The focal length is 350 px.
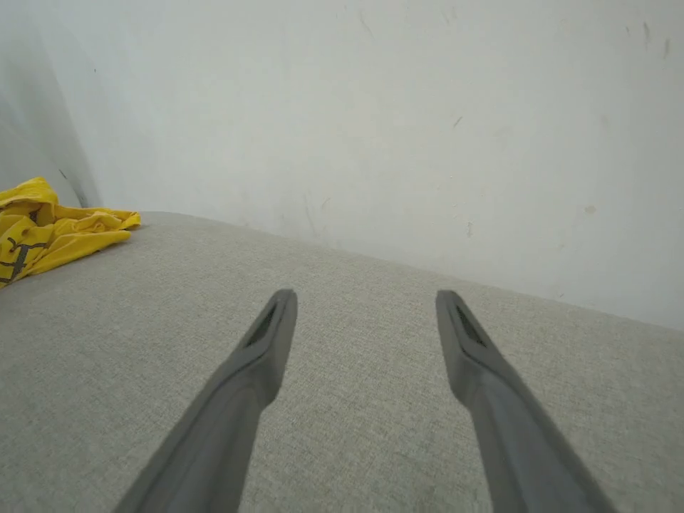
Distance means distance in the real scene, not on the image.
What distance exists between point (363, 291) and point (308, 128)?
1.055 feet

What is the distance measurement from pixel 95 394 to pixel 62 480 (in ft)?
0.17

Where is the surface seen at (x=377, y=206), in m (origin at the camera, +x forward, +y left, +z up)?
(0.499, -0.051, 0.071)

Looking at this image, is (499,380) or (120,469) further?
(120,469)

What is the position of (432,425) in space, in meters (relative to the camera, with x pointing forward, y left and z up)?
(0.156, -0.042, -0.079)

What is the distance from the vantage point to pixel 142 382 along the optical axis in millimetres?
197

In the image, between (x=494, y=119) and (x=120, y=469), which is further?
(x=494, y=119)

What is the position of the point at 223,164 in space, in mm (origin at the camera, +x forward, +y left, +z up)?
(656, 208, 164)

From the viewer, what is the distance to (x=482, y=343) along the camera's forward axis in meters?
0.08

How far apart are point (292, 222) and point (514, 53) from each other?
0.40 m

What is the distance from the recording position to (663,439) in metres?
0.14

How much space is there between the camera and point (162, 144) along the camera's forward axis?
2.424 feet

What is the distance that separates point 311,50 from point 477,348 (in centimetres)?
48.6

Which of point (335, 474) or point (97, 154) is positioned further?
point (97, 154)

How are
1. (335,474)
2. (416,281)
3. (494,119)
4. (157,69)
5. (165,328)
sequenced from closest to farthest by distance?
(335,474), (165,328), (416,281), (494,119), (157,69)

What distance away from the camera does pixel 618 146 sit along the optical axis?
0.31 meters

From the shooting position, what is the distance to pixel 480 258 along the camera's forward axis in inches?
17.11

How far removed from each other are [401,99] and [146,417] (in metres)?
0.40

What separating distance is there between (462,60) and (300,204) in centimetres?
31.2

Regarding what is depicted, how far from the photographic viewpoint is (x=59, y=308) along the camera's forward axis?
0.926 ft

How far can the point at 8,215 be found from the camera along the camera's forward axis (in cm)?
36.0

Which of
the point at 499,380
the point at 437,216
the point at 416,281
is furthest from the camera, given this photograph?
the point at 437,216

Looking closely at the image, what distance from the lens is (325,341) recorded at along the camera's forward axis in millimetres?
222
